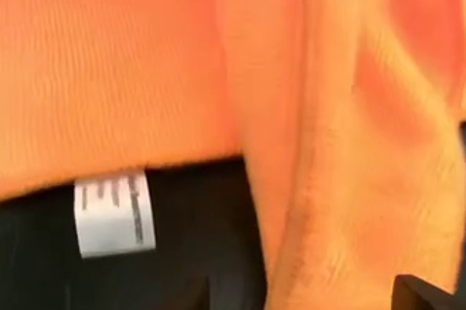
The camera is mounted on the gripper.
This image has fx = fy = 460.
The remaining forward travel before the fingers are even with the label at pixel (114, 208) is 0.030 meters.
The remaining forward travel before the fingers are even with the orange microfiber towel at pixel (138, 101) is 0.061 meters.
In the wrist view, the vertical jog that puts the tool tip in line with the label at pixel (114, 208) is 0.011 meters up.
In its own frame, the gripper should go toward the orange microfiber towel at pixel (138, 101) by 0.050 meters to the left and 0.038 meters up.
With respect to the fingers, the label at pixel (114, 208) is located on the left.
